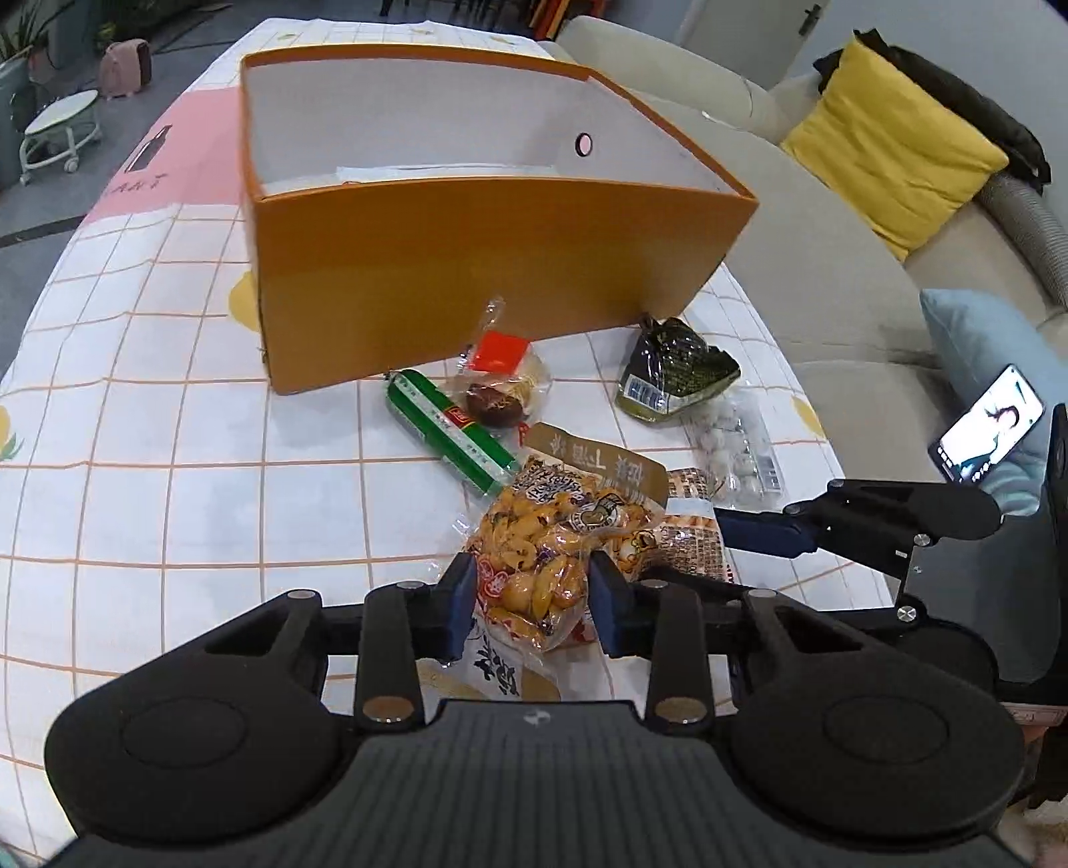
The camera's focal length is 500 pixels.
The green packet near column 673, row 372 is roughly 6 centimeters across.
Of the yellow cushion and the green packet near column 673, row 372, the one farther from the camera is the yellow cushion.
